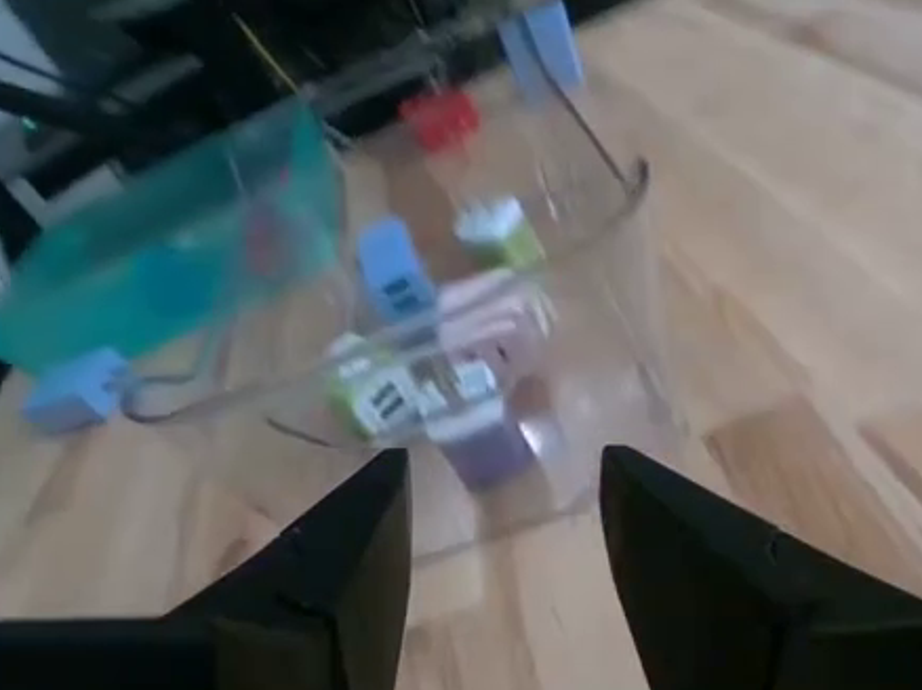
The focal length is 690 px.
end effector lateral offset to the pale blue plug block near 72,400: 25.0cm to the left.
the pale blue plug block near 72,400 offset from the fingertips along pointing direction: 29.4cm.
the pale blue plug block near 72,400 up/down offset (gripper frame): 12.0cm down.
